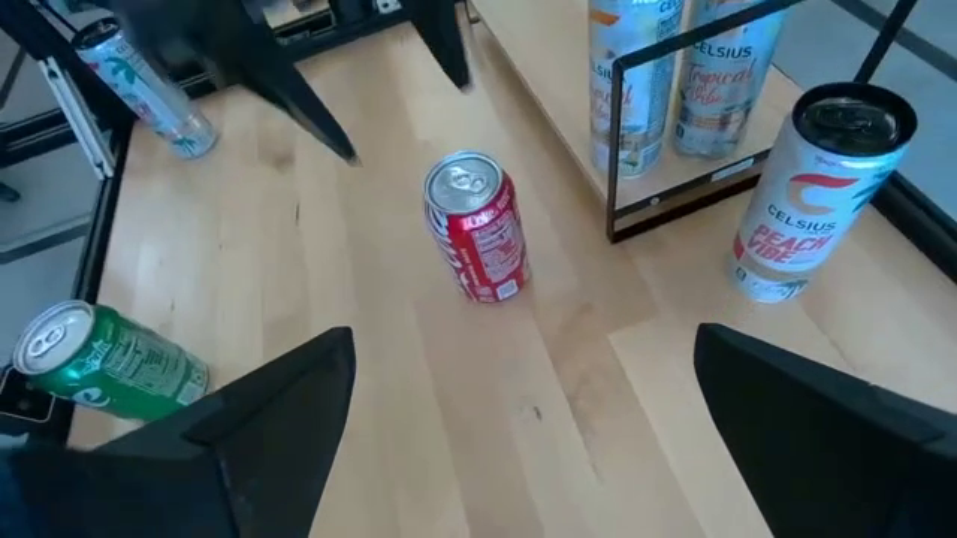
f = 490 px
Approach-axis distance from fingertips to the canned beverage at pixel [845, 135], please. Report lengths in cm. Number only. 15.8
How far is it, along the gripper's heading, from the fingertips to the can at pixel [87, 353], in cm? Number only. 18.4
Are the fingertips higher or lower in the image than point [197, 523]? higher
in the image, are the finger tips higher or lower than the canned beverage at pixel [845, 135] lower
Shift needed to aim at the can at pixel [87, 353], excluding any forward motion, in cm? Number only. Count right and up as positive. (-27.0, -11.0)
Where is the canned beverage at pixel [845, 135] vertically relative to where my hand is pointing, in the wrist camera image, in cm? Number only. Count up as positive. 3.3
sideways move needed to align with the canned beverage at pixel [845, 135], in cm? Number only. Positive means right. 17.6
